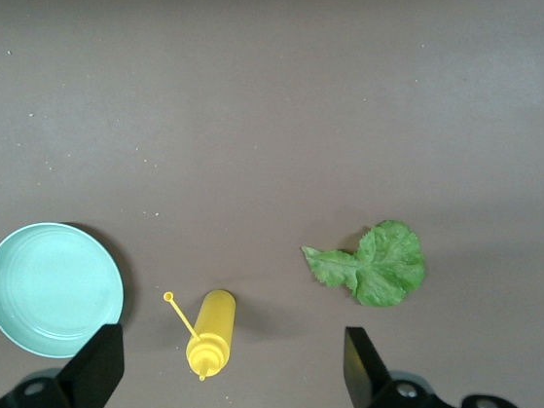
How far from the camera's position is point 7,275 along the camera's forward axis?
534 millimetres

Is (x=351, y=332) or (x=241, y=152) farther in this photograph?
(x=241, y=152)

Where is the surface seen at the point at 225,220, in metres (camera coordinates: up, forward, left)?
(-0.023, 0.531, 0.066)

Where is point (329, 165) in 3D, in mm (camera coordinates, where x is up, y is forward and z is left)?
(54, 520, -79)

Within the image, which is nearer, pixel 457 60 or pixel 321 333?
pixel 457 60

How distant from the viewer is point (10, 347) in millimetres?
563

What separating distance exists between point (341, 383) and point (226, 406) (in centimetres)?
17.7

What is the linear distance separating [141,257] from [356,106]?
36.9 centimetres

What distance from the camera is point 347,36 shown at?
0.497 m

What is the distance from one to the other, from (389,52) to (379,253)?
0.272 meters

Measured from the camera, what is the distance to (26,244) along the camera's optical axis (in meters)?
0.528

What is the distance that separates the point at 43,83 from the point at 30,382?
521 millimetres

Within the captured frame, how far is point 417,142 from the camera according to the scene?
1.689ft

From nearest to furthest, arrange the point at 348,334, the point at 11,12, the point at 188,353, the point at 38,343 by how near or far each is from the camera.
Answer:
1. the point at 348,334
2. the point at 188,353
3. the point at 11,12
4. the point at 38,343

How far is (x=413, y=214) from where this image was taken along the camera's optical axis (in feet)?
1.734

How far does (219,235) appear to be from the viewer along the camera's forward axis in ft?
1.754

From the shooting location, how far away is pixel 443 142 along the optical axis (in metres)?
0.514

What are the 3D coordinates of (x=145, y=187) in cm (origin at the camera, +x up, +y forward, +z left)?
(2.3, 52.6, 17.9)

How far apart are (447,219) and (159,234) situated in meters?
0.406

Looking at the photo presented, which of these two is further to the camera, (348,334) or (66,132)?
(66,132)

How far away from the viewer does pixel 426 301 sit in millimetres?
545

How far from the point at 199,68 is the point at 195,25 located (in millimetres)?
56

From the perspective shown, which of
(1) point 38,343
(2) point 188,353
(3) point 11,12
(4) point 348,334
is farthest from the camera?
(1) point 38,343
